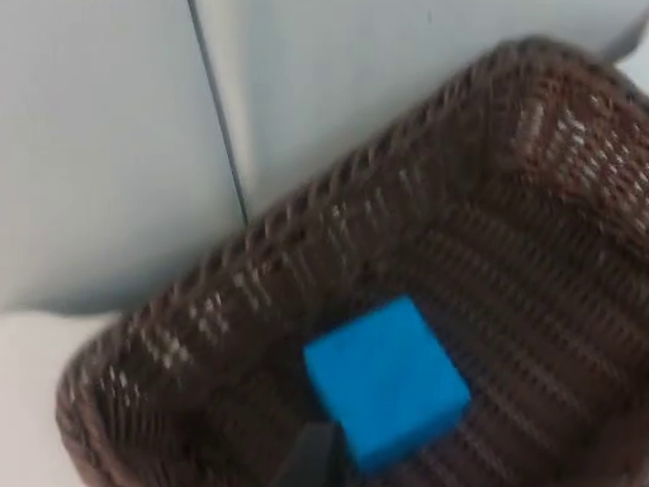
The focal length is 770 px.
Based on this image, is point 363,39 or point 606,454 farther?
point 363,39

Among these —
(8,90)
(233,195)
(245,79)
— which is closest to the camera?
(8,90)

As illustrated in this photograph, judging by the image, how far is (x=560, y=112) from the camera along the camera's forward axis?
37.6 centimetres

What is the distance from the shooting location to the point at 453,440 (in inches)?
13.54

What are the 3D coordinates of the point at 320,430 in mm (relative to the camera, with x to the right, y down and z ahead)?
(-1, 27, 112)

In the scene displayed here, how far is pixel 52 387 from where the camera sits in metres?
0.376

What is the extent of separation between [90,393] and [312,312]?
113mm

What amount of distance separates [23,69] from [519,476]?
0.255 metres

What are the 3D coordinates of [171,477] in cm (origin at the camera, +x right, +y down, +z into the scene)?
(-6.1, 9.3, 31.2)

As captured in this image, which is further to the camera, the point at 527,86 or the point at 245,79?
the point at 527,86

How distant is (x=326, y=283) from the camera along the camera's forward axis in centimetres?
37.0

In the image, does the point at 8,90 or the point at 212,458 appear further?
the point at 212,458

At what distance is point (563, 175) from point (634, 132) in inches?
1.65

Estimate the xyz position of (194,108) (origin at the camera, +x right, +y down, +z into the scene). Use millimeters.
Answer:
(-55, -58, 338)

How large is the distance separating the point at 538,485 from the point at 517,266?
10.6cm

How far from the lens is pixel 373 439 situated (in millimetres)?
292

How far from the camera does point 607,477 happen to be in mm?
299

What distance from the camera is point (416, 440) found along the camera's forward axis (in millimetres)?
316

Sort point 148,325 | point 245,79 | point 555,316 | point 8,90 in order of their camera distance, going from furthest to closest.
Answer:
point 555,316, point 245,79, point 148,325, point 8,90

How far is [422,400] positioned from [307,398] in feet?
0.238

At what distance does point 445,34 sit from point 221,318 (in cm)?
18.1

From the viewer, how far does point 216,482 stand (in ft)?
1.106

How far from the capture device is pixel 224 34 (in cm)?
31.2
